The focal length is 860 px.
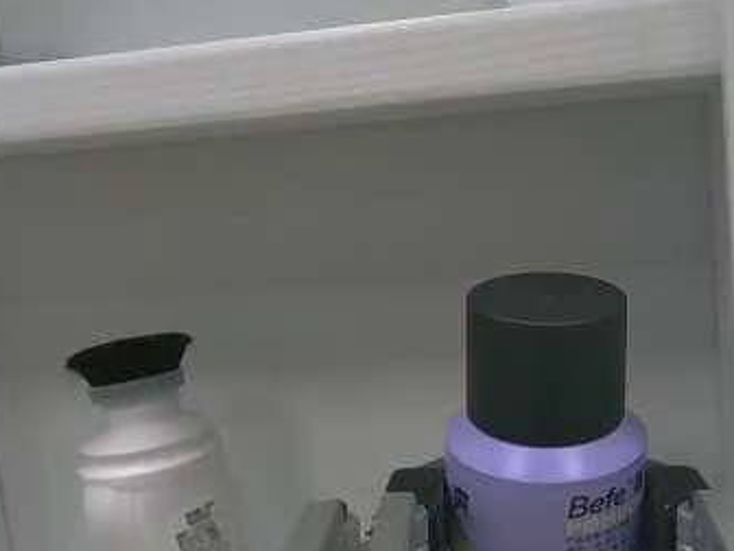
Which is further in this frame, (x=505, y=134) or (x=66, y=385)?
(x=66, y=385)

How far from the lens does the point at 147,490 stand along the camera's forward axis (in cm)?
25.1

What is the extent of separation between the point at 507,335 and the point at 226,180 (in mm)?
155

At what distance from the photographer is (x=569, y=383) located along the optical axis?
0.17m

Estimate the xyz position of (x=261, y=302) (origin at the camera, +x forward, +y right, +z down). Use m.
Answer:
(0.301, -0.035, 0.009)

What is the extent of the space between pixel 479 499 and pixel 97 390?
5.15 inches

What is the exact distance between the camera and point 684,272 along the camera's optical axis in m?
0.25

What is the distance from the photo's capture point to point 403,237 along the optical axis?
0.28 meters

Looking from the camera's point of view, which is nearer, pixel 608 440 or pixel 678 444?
pixel 608 440

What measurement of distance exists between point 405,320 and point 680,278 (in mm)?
90

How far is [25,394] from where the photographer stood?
0.33 metres

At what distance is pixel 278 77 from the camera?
19.4cm

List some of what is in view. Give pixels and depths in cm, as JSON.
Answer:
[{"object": "purple bottle", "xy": [547, 486], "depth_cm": 16.7}]

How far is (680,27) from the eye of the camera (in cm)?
16.6

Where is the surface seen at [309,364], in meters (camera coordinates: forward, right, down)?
(0.299, -0.019, 0.030)

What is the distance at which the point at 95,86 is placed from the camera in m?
0.21

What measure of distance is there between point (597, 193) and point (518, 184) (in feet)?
0.08

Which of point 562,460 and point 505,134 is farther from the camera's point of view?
point 505,134
